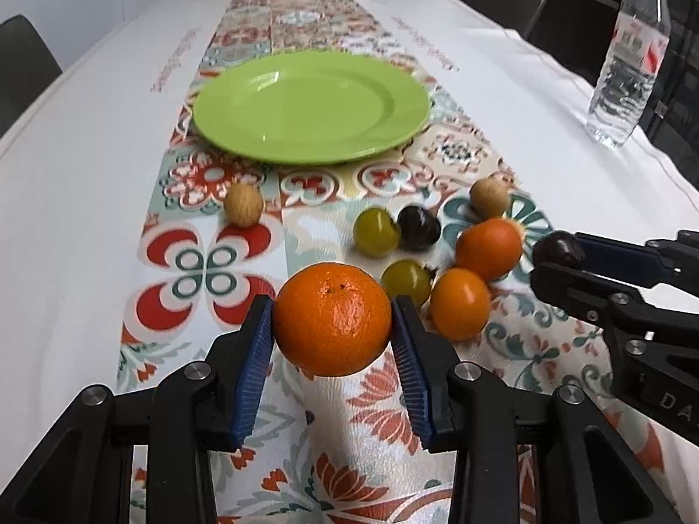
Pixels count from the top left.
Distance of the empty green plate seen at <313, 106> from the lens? 0.328 m
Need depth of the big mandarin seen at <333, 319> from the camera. 0.100 m
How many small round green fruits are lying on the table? Two
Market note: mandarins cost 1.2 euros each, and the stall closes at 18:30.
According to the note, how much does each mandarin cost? Each mandarin costs 1.2 euros.
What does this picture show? A black gripper holds an orange citrus fruit above a table with a plate, a bottle and some small round items on it.
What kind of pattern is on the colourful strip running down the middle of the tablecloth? Floral
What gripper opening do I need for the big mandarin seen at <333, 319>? 0.037 m
